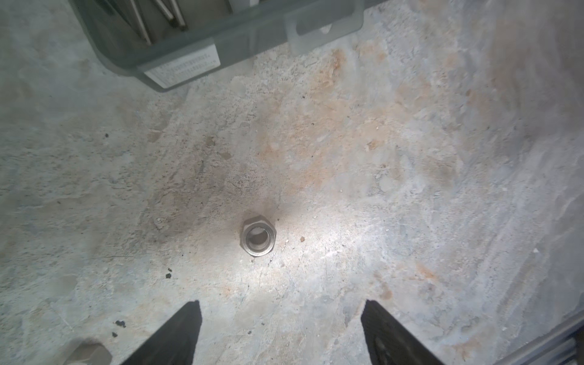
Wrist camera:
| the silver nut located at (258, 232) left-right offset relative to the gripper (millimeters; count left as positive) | 16 |
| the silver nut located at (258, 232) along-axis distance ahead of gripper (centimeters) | 5.8 |
